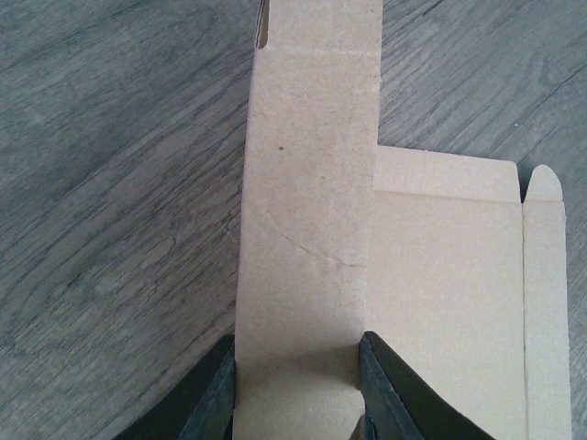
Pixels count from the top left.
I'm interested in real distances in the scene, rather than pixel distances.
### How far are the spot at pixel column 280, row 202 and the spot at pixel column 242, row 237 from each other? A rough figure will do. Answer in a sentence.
The spot at pixel column 242, row 237 lies at a distance from the spot at pixel column 280, row 202 of about 1 centimeter.

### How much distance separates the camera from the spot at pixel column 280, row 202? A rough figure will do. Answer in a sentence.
The scene depth at the spot at pixel column 280, row 202 is 8 centimeters.

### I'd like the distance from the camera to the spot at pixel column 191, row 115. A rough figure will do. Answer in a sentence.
The picture puts the spot at pixel column 191, row 115 at a depth of 20 centimeters.

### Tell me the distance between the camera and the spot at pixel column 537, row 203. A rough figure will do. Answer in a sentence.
The spot at pixel column 537, row 203 lies at roughly 25 centimeters from the camera.

